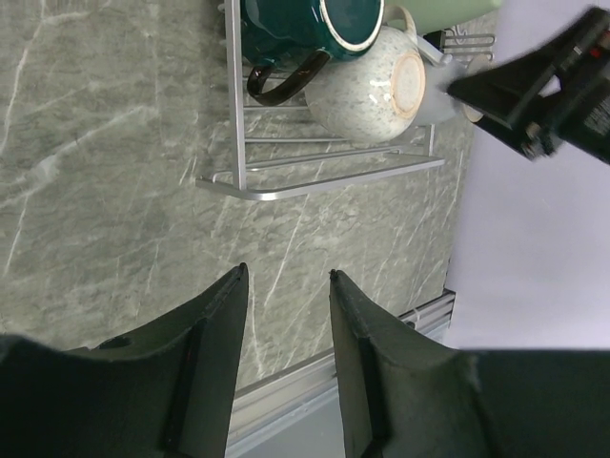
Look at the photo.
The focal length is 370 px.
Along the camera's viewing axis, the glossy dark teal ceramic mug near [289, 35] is 10 inches out.
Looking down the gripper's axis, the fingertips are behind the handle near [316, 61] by 6 inches.
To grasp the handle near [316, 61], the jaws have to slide right.
